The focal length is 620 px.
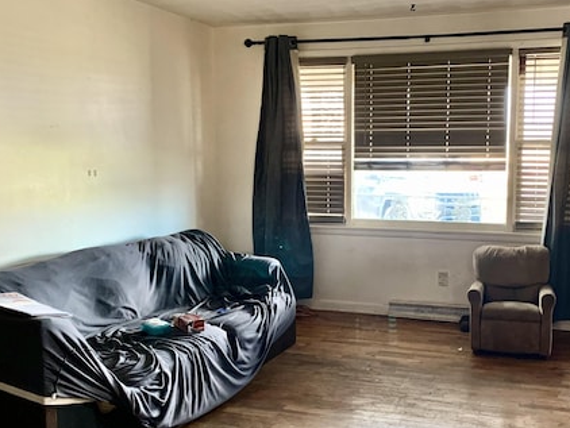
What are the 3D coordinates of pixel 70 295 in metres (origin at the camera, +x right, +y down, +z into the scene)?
(-1.13, 0.43, 3.38)

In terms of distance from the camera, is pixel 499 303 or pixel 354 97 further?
pixel 354 97

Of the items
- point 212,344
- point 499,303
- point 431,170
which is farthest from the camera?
point 431,170

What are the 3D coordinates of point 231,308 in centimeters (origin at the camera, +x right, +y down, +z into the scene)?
(-33, 60, 393)

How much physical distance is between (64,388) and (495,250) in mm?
3026

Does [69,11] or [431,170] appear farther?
[431,170]

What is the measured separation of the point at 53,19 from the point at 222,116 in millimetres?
1922

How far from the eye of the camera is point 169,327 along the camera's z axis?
11.4ft

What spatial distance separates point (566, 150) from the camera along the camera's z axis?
4303 millimetres

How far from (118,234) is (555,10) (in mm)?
3511

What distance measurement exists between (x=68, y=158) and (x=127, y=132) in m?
0.61

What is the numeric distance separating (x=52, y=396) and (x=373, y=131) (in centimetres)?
335

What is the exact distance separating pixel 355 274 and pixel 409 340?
0.92 meters

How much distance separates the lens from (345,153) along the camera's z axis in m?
5.12

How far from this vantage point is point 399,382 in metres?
3.62

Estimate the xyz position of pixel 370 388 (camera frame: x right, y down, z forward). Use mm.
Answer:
(503, 1021, 3555)

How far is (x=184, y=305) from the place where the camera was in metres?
4.10

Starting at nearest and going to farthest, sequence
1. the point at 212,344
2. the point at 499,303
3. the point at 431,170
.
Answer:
the point at 212,344
the point at 499,303
the point at 431,170

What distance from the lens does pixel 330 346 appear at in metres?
4.33

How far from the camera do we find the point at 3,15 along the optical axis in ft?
11.2

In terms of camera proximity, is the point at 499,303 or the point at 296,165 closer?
the point at 499,303

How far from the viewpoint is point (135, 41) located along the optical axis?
4.43 m

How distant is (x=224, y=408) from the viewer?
3.33m
